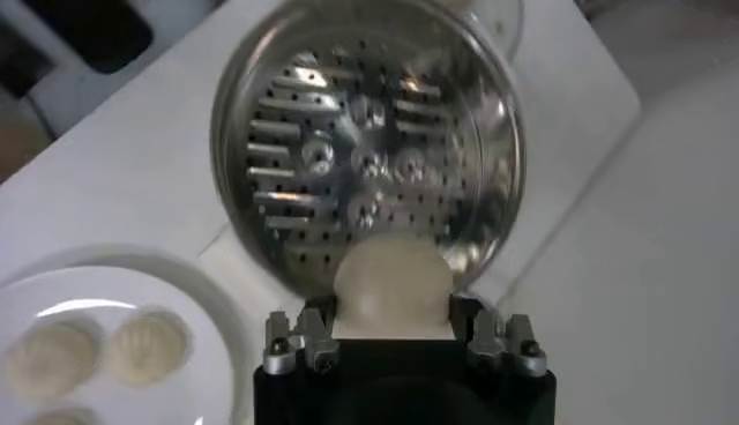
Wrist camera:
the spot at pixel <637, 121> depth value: 70.2 centimetres
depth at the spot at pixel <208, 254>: 49.1 centimetres
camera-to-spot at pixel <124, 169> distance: 46.4 centimetres
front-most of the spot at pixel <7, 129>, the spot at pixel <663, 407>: the spot at pixel <663, 407>
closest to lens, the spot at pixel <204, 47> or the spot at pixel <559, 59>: the spot at pixel <204, 47>
